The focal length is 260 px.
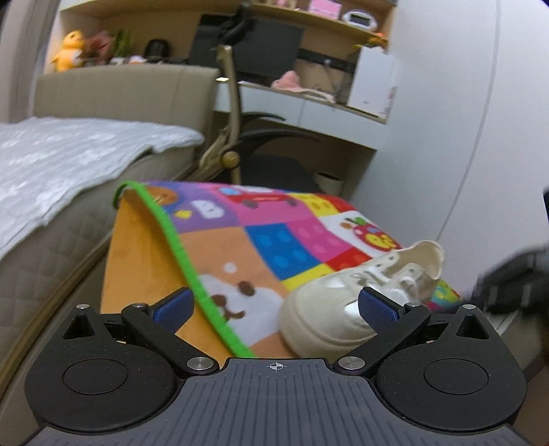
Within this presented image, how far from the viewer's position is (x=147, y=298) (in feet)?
0.795

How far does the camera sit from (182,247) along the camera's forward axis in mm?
282

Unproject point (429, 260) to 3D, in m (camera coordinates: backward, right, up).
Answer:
(-0.298, 0.206, -0.044)

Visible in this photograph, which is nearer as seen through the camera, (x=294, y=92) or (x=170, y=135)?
(x=170, y=135)

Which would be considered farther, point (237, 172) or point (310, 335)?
point (237, 172)

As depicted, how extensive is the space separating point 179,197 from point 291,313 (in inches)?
9.78

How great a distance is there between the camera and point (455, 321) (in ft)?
0.229

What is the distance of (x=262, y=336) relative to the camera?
0.788 feet

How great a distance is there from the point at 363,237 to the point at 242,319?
326 mm

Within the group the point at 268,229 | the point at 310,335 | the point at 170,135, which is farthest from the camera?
the point at 170,135

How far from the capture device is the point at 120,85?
106.4 cm

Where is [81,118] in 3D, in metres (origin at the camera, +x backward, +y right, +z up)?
(-1.068, -1.133, 0.635)

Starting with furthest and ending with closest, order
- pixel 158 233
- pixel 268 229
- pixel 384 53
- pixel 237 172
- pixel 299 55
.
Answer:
pixel 299 55 → pixel 384 53 → pixel 237 172 → pixel 268 229 → pixel 158 233

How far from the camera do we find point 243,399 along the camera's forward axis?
0.160 feet

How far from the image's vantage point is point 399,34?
1.052 m

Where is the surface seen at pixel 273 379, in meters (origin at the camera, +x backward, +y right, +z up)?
(-0.056, -0.001, -0.038)

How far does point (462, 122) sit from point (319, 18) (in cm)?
121.4

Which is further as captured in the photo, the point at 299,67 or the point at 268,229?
the point at 299,67

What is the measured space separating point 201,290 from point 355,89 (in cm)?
145.6

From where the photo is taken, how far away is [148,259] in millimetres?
293

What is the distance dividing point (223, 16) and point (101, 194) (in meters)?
1.572

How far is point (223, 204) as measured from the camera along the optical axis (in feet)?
1.302

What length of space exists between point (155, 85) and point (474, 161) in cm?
143.0
